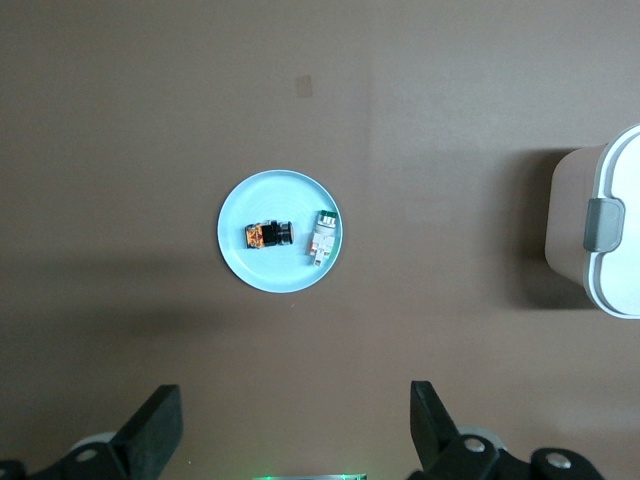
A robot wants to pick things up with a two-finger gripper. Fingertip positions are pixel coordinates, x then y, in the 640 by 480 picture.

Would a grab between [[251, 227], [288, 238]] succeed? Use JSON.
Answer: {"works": false, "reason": "too_narrow"}

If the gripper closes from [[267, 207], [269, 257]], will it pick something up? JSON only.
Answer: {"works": true}

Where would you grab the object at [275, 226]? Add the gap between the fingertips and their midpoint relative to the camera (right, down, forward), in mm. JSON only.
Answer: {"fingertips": [[266, 214], [273, 251]], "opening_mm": 57, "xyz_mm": [-80, -17, 584]}

